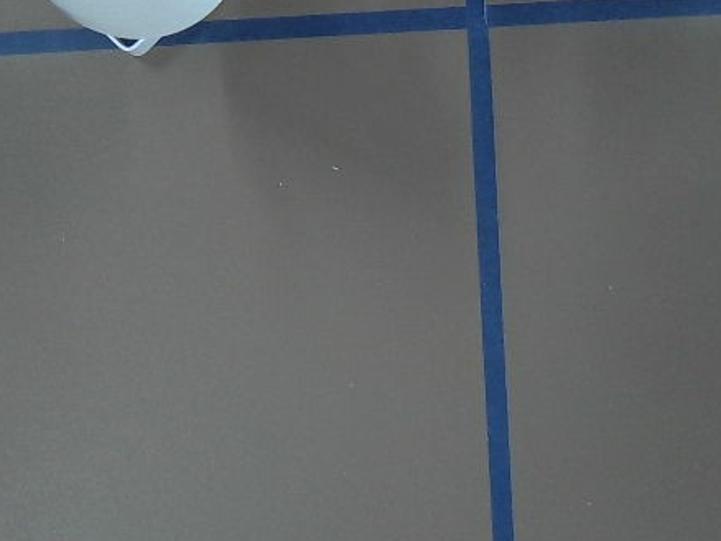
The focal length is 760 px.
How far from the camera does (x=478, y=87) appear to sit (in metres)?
0.34

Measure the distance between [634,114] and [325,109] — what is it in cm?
14.1

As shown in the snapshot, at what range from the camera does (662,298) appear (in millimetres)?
355

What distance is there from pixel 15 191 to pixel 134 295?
0.07 m

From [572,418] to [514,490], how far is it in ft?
0.14

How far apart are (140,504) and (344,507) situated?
0.10 meters

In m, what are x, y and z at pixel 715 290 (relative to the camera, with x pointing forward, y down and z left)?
(0.354, 0.009, -0.165)

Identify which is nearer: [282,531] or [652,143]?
[652,143]

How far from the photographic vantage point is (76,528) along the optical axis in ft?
1.22

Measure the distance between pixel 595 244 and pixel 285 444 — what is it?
0.566 ft

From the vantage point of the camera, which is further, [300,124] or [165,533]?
[165,533]

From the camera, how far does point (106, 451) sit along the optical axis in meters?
0.37

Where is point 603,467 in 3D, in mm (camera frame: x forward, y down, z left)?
(365, 93, -115)

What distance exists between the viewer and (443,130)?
346mm

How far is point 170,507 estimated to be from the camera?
0.37 meters

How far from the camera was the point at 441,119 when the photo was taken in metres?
0.34

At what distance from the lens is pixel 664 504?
367 millimetres

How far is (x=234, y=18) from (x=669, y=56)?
19.8 centimetres

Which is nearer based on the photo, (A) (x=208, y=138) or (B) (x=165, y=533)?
(A) (x=208, y=138)

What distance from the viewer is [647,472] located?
1.198 ft

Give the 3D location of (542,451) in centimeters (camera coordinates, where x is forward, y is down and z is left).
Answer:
(36.4, 8.5, -8.6)
